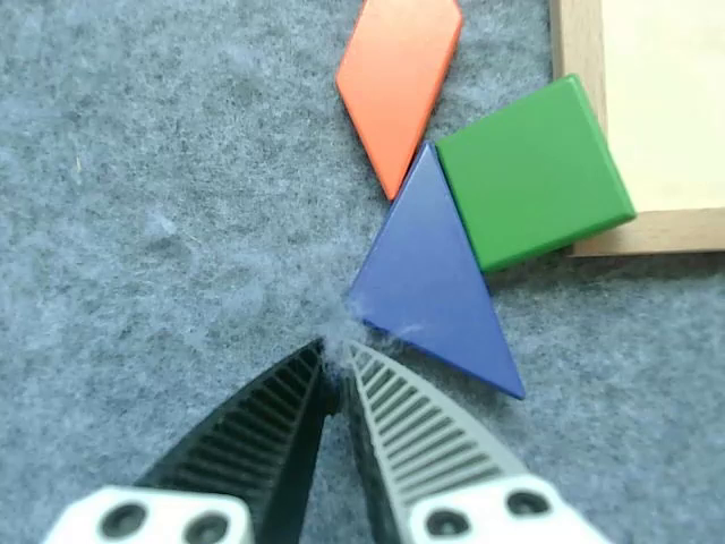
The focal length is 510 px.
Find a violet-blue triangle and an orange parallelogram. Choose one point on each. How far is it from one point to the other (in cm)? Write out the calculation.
Violet-blue triangle: at (437, 283), depth ~ 12.0 cm
Orange parallelogram: at (398, 79), depth ~ 12.6 cm
Offset in the image plane ~ 5.1 cm
Depth offset = 12.6 - 12.0 = 0.6 cm
Distance = sqrt(offset in the image plane**2 + depth offset**2) = sqrt(5.1**2 + 0.6**2) = 5.1 cm
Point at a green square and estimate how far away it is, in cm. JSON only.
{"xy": [532, 170], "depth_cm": 11.4}
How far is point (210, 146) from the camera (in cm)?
13.8
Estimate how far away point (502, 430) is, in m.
0.13
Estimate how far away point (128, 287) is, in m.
0.14
